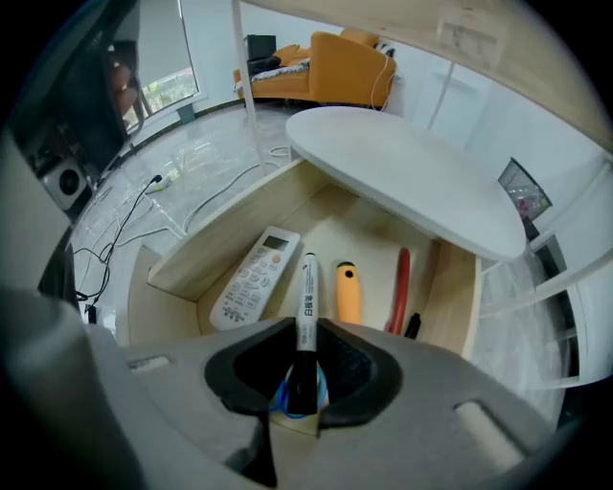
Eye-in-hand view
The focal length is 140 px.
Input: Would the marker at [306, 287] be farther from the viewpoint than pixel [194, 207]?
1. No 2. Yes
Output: 1
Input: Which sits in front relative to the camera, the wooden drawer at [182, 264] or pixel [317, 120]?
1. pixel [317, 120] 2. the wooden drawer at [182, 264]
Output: 2
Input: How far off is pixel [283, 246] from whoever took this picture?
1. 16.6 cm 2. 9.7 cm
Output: 1
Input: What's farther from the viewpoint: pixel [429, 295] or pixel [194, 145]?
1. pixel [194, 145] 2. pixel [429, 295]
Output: 1
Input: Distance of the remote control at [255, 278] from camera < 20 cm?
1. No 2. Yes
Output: 2
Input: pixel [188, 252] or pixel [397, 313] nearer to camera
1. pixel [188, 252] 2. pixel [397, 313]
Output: 1
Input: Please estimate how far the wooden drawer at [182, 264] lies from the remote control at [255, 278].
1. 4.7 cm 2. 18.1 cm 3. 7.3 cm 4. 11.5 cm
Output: 3
